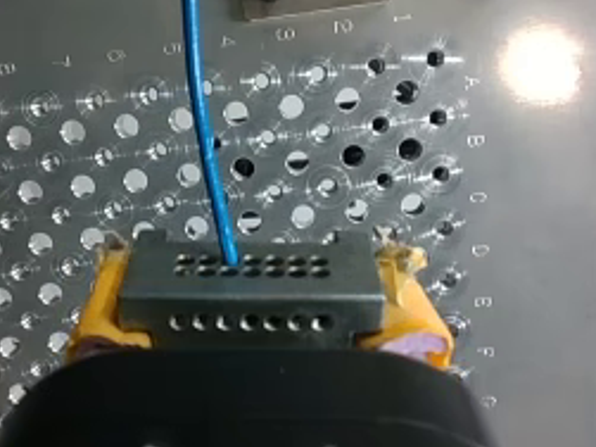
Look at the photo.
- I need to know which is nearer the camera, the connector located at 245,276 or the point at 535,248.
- The connector located at 245,276
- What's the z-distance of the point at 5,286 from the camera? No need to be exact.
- 28 centimeters
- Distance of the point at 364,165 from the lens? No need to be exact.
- 28 centimeters
